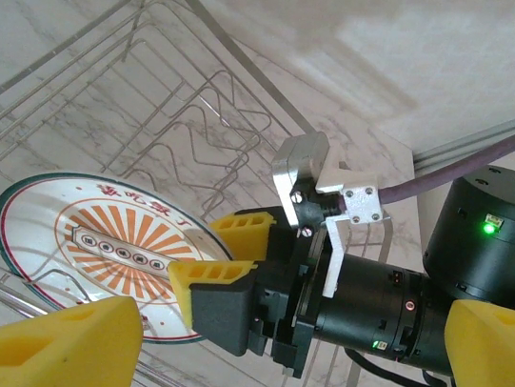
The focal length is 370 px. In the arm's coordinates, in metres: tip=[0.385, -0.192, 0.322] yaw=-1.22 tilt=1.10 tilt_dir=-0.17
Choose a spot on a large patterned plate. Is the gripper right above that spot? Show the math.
Large patterned plate: at (80, 234)
Going straight down, the gripper lands at: (33, 332)
Error right in the picture ≈ -0.002 m
Error up in the picture ≈ 0.064 m
Picture right, in the arm's axes = (cos(yaw), sin(yaw)) = (cos(-1.22), sin(-1.22)) = (0.344, -0.939)
Picture up, in the arm's axes = (-sin(yaw), cos(yaw)) = (0.939, 0.344)
Move = error right · picture right + error up · picture up = -0.002 · (0.344, -0.939) + 0.064 · (0.939, 0.344) = (0.059, 0.024) m
New position = tip + move = (0.385, -0.192) + (0.059, 0.024) = (0.444, -0.168) m
Distance to move = √(0.059² + 0.024²) = 0.064 m
Lined up (within 0.02 m)? 0.064 ≥ 0.02, so no
